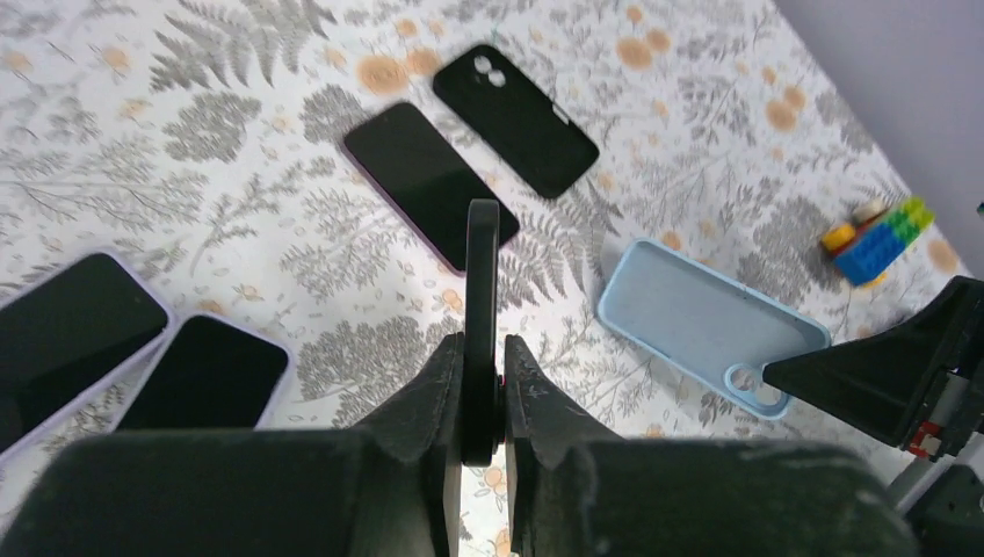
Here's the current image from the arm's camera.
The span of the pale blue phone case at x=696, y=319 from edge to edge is 8 cm.
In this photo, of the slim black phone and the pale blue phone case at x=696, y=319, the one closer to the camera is the slim black phone.
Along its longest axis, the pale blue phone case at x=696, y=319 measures 13 cm.
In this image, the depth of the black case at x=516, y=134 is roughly 43 cm.
